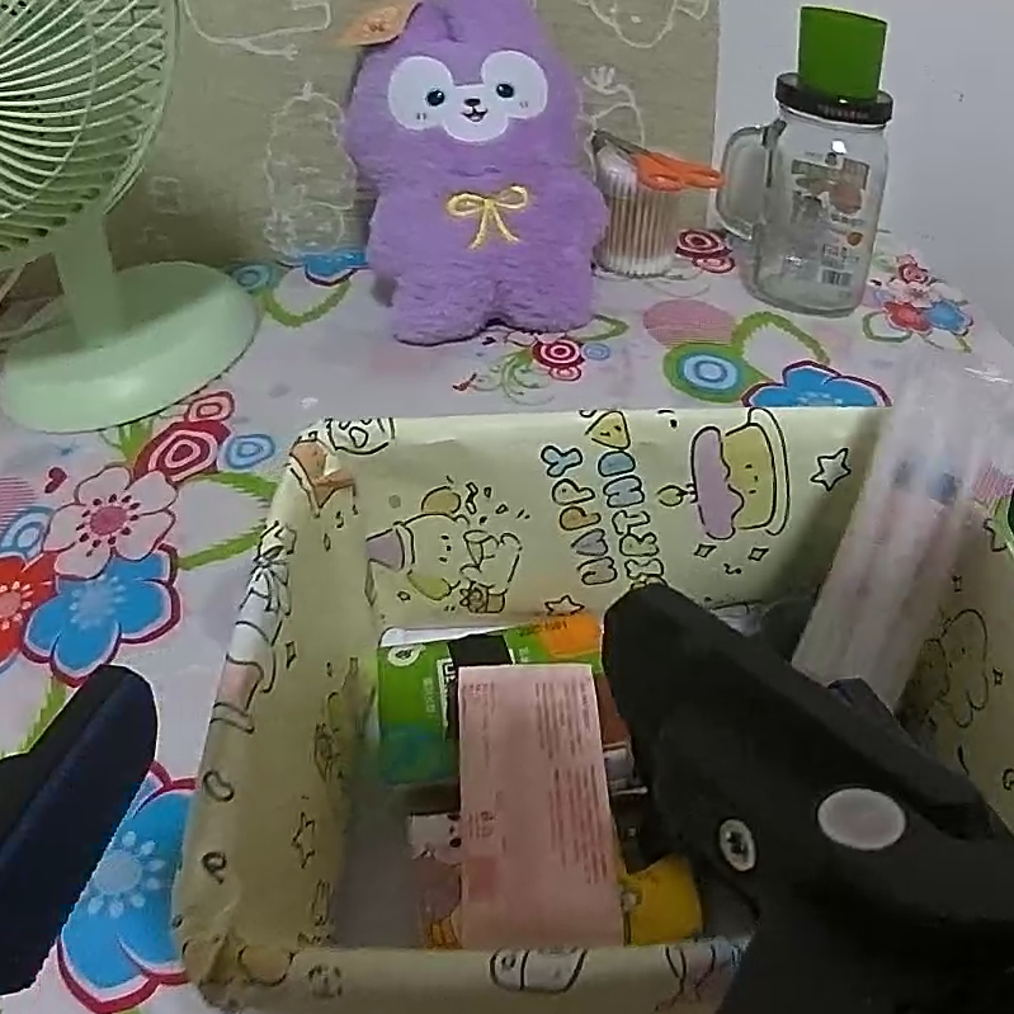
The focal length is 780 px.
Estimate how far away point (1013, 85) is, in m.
0.491
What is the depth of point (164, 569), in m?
0.312
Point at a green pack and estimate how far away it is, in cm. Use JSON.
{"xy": [421, 692], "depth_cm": 22.5}
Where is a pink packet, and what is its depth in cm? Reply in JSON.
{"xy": [538, 802], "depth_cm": 18.6}
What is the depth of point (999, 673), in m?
0.159
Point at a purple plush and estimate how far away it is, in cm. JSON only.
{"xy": [474, 173], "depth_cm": 40.0}
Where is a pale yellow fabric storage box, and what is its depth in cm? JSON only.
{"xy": [594, 503], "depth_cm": 23.0}
